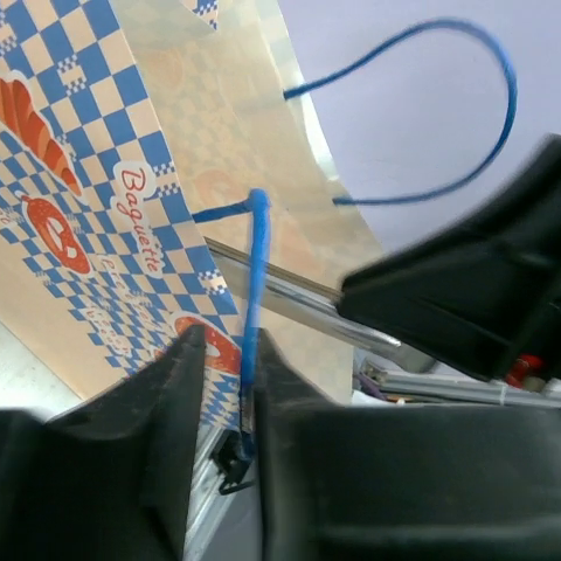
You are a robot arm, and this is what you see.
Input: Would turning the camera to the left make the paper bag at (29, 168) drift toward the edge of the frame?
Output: No
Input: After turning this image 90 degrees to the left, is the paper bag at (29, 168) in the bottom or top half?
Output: Bottom
